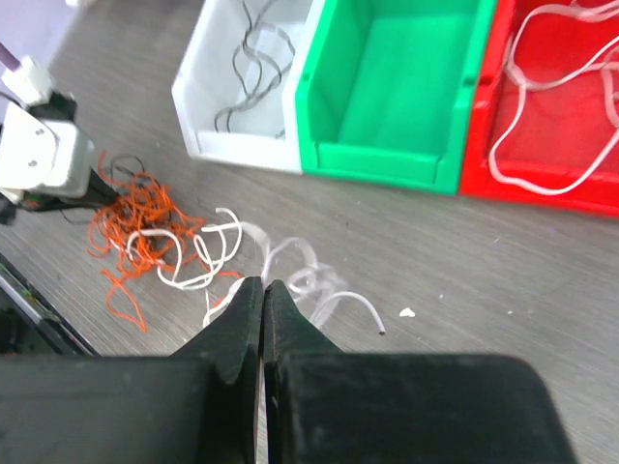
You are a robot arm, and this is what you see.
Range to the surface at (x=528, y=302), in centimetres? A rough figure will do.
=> About 30 cm.
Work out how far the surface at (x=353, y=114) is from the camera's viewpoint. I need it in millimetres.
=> About 377 mm.
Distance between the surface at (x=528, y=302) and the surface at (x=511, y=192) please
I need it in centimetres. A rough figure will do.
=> About 8 cm.
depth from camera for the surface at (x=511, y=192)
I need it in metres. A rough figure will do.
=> About 0.28 m.
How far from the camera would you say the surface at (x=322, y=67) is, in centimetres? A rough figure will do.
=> About 32 cm.
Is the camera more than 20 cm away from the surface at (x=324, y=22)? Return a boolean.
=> True
